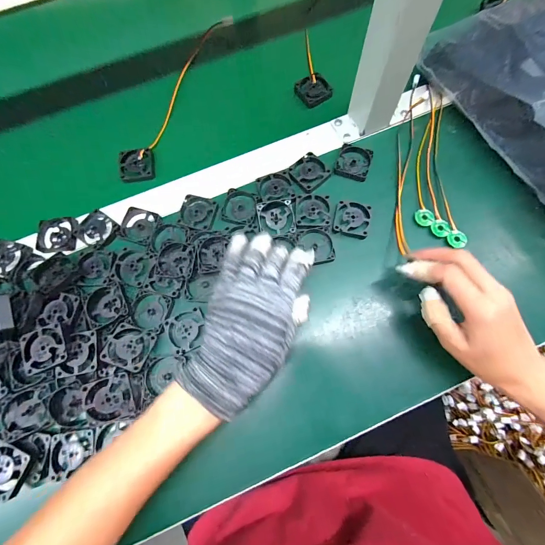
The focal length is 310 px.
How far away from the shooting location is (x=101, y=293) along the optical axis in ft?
1.086

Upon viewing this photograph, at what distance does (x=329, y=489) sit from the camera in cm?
39.9

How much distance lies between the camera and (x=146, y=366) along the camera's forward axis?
31.2 centimetres

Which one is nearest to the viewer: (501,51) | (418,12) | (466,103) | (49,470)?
(418,12)

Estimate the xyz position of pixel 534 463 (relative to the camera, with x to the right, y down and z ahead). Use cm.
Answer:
(42.4, 30.8, 49.7)

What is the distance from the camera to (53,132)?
54.5 centimetres

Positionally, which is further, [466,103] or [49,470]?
[466,103]

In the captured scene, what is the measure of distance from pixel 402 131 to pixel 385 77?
0.314 feet

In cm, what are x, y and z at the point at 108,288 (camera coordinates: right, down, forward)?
(-17.8, 1.7, 33.4)

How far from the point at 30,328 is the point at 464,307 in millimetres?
408

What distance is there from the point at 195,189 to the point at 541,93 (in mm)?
378

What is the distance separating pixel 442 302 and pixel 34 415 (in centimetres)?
40.1

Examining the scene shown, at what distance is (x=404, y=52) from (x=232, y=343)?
0.301 m

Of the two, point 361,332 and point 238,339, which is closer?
point 238,339

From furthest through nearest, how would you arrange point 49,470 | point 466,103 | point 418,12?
point 466,103 → point 49,470 → point 418,12

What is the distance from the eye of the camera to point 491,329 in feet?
0.823

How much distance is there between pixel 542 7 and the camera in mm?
308

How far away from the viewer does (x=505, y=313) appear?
0.248 meters

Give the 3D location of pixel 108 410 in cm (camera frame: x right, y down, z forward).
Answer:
(-15.3, 12.9, 29.2)

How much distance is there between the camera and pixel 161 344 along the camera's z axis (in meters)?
0.321

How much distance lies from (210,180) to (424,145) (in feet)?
0.875

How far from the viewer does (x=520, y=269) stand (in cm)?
38.8
